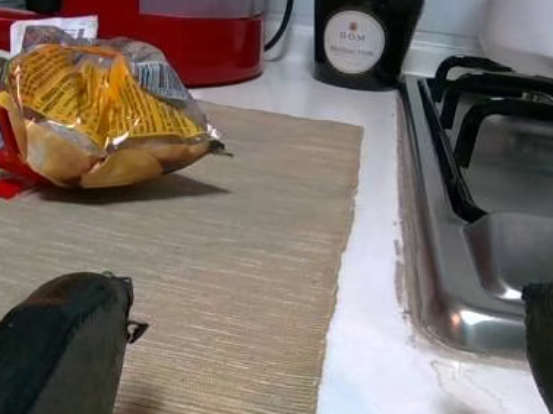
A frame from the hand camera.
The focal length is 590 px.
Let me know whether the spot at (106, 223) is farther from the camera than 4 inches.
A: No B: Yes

B: Yes

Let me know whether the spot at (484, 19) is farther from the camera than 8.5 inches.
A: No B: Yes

B: Yes

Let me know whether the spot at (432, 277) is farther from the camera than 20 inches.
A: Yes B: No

B: No

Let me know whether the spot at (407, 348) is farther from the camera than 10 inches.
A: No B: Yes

A: No

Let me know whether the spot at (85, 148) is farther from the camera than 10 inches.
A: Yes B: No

B: No

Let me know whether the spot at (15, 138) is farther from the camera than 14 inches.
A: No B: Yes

A: No

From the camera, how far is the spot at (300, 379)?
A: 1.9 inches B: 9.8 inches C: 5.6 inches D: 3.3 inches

C: 5.6 inches

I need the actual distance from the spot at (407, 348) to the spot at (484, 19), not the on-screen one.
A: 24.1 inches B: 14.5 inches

B: 14.5 inches

